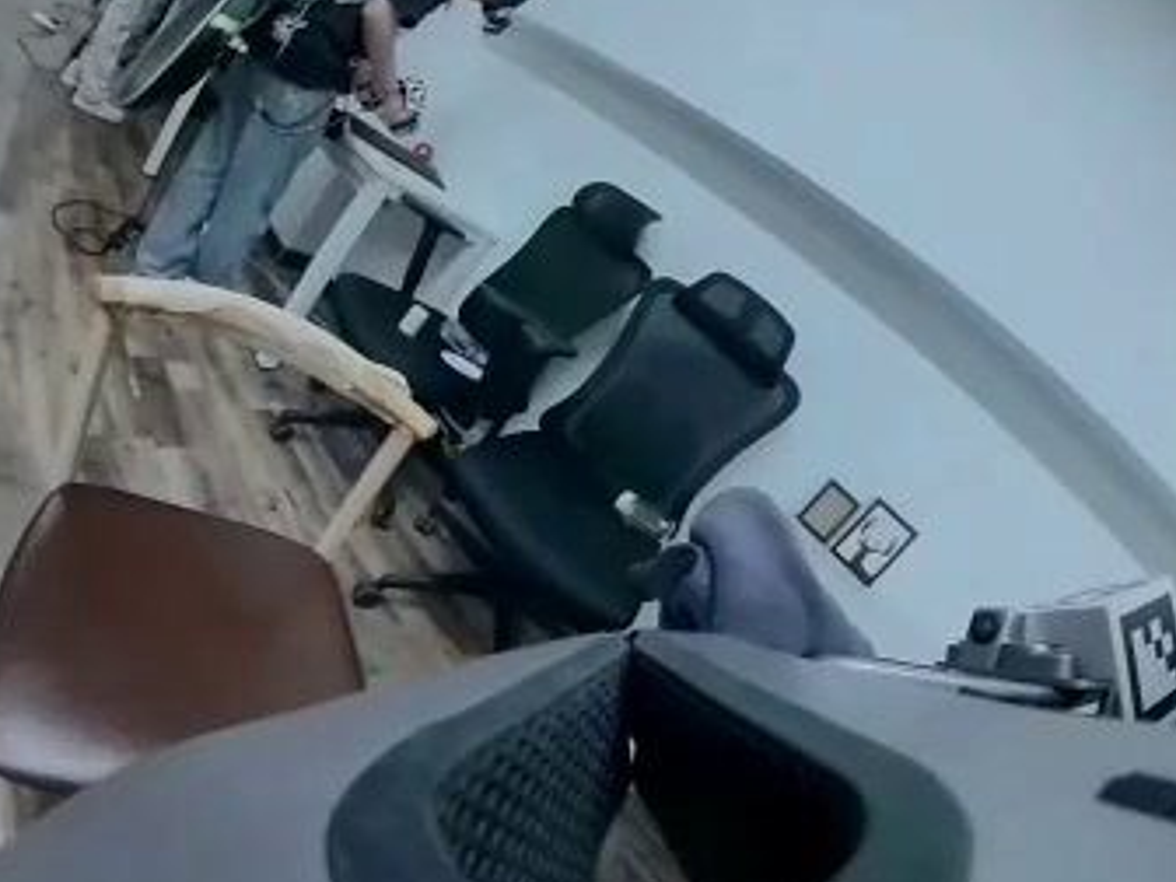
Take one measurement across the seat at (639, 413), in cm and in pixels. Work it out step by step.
Actual size ≈ 106.7 cm
Edges: (493, 604), (741, 282)
Size in the image = √((741 - 493)² + (604 - 282)²) = 406 px
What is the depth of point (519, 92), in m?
1.90
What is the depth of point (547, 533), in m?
1.07
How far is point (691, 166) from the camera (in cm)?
162.9
